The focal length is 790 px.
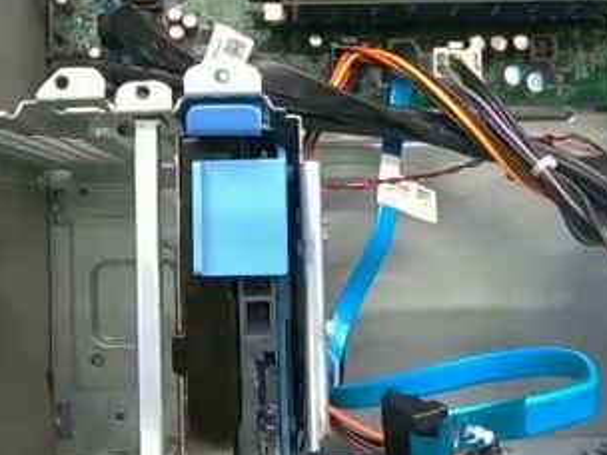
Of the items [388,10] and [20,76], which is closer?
[20,76]

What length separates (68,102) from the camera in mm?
180

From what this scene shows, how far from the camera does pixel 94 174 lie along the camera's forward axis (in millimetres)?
326

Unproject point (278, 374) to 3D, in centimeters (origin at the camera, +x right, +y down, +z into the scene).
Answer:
(-0.6, 3.4, 18.5)

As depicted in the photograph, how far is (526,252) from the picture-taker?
344mm

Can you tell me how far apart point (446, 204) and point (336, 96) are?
0.108 meters

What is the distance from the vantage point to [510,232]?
34.4 cm

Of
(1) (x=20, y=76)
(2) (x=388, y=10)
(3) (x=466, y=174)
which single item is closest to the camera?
(1) (x=20, y=76)

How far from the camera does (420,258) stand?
34.1cm

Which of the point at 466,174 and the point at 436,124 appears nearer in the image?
the point at 436,124

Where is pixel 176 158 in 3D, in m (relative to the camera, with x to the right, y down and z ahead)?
(-0.029, -0.016, 0.182)

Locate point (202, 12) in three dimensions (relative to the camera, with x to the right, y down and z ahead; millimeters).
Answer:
(-41, -87, 317)

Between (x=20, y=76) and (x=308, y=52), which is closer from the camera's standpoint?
(x=20, y=76)

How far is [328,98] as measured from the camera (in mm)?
253

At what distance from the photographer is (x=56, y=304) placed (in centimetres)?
32.7

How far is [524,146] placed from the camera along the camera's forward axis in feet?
0.874

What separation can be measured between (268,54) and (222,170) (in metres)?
0.151

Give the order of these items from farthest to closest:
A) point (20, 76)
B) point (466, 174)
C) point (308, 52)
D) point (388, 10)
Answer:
point (466, 174) → point (308, 52) → point (388, 10) → point (20, 76)

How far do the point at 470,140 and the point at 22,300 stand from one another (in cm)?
16.9

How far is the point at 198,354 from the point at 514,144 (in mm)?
139

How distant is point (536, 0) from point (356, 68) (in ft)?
0.239

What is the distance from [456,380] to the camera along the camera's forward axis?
0.730 ft

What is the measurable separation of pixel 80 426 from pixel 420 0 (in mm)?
216
